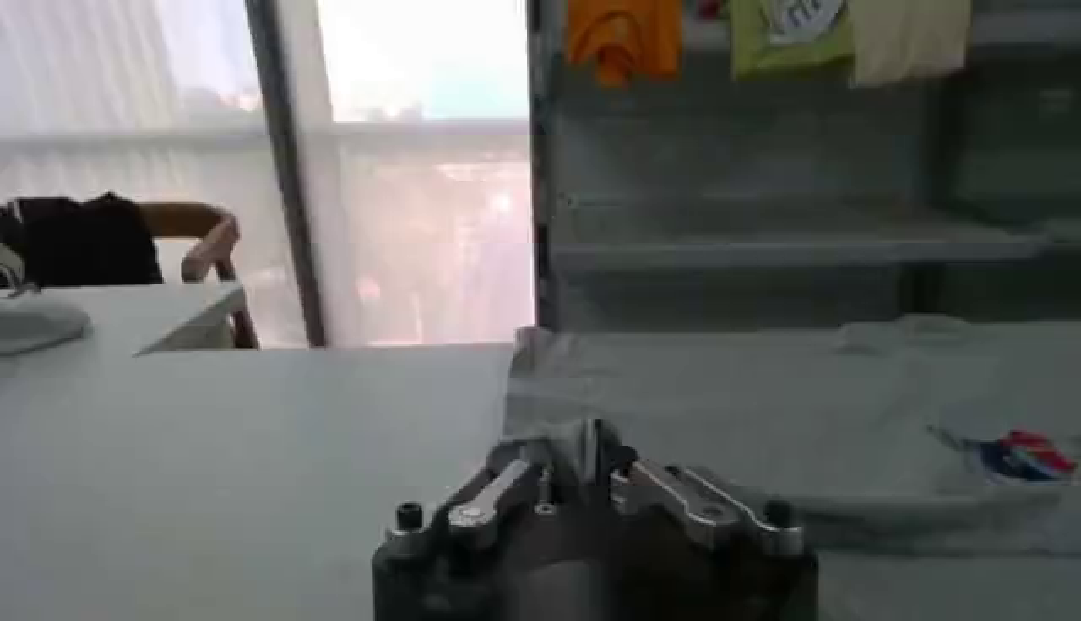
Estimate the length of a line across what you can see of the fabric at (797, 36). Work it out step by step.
Actual size ≈ 18.8 cm
Opposite edges: (734, 38), (852, 35)
Size in pixels = √((852 - 734)² + (38 - 35)²) = 118 px
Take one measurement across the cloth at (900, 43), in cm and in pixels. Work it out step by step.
Actual size ≈ 18.4 cm
Opposite edges: (855, 43), (966, 43)
Size in pixels = 966 - 855 = 111 px
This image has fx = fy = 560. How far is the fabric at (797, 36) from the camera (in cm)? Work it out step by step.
Distance = focal length · actual size / size in pixels = 560 · 18.8 / 118 = 89.2 cm
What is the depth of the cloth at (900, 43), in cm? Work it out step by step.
Distance = focal length · actual size / size in pixels = 560 · 18.4 / 111 = 92.8 cm
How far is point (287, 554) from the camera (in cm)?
26.2
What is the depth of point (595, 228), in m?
1.140
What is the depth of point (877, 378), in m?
0.403
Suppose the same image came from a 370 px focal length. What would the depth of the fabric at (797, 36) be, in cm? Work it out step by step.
Distance = focal length · actual size / size in pixels = 370 · 18.8 / 118 = 58.9 cm
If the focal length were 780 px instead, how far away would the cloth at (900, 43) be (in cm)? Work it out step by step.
Distance = focal length · actual size / size in pixels = 780 · 18.4 / 111 = 129.3 cm
